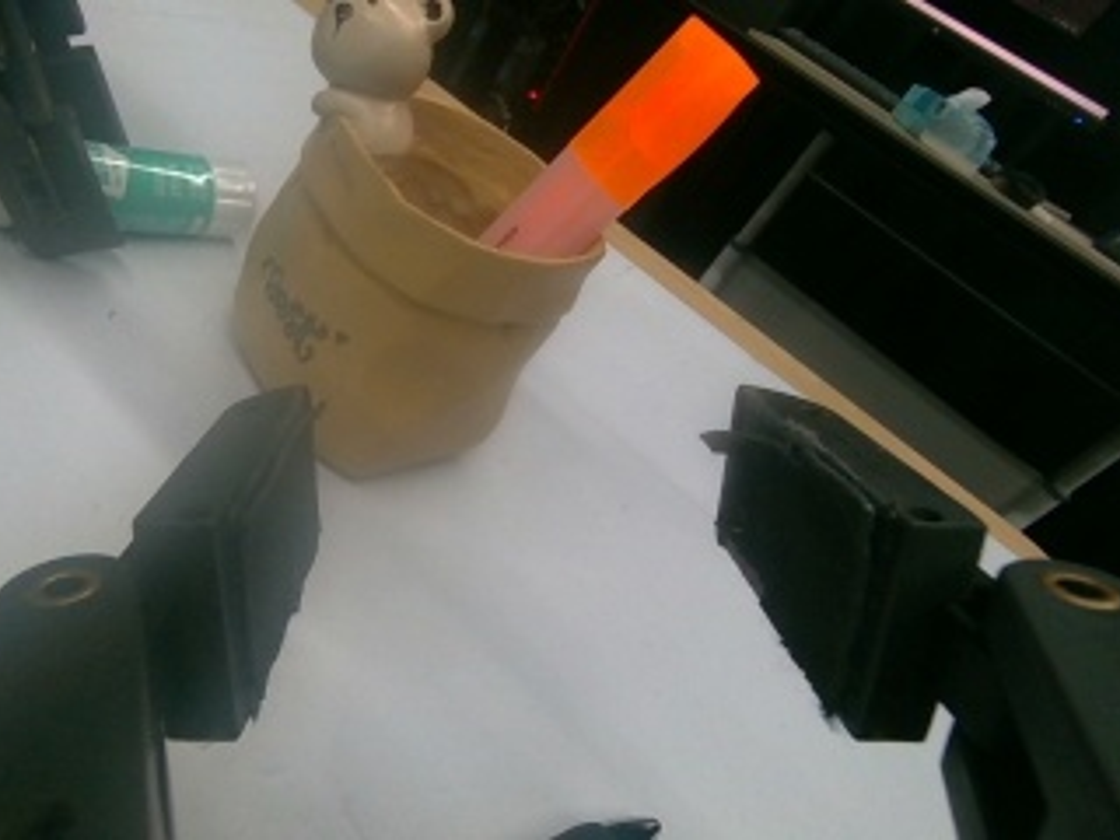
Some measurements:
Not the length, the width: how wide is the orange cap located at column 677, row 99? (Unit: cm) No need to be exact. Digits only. 2
